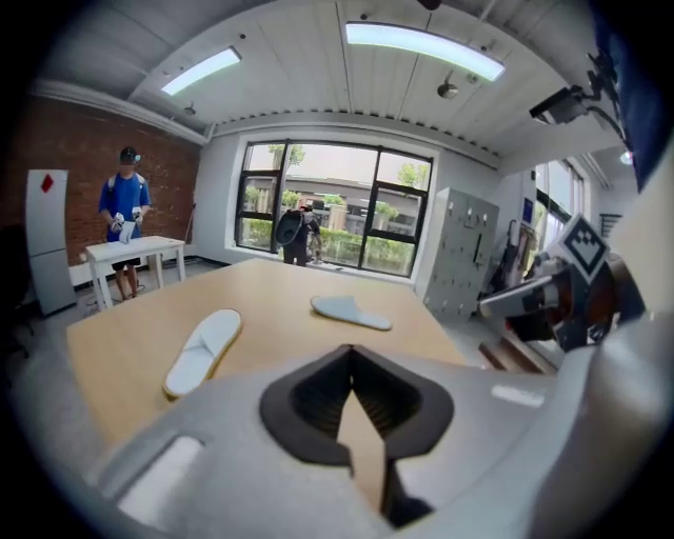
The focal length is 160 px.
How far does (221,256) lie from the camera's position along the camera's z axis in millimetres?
2583

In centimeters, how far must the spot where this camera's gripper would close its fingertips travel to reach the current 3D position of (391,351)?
29.7

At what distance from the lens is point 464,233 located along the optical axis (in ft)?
5.648

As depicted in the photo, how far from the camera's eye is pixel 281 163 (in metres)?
2.391

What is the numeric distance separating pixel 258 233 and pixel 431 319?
3.113m

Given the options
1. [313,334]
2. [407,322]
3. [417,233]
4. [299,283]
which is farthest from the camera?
[417,233]

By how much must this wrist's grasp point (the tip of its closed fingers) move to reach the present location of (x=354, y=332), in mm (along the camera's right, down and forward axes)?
(21, 123, 295)

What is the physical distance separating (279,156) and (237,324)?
3.151 metres

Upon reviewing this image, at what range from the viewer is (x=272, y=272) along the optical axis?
0.793 metres

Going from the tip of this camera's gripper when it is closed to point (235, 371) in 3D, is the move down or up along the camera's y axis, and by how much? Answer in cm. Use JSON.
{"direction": "down", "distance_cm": 13.2}

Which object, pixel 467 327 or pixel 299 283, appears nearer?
pixel 299 283

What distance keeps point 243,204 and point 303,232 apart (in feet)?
5.743

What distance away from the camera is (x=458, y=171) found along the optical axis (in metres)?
1.911

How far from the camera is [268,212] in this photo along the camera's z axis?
267.1cm

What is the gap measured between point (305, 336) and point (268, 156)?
3.343m

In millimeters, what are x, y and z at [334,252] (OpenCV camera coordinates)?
(-157, -248, 2693)

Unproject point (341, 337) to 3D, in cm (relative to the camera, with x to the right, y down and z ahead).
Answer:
(-0.5, 17.8, 37.6)

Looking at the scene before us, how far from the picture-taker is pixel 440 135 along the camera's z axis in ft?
5.600

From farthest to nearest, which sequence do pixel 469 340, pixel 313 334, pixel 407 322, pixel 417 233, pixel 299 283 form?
1. pixel 417 233
2. pixel 469 340
3. pixel 299 283
4. pixel 407 322
5. pixel 313 334

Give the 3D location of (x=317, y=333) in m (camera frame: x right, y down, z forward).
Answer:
(-0.066, 0.170, 0.380)

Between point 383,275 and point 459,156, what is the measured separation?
2.325 m

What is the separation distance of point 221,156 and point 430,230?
389.7 cm

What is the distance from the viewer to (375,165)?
2.283m

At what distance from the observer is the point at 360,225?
2551 millimetres

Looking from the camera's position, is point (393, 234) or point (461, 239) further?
point (393, 234)

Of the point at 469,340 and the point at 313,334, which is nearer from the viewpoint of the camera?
the point at 313,334

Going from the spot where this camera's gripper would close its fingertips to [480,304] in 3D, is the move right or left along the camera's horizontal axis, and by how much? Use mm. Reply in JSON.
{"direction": "right", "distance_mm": 180}
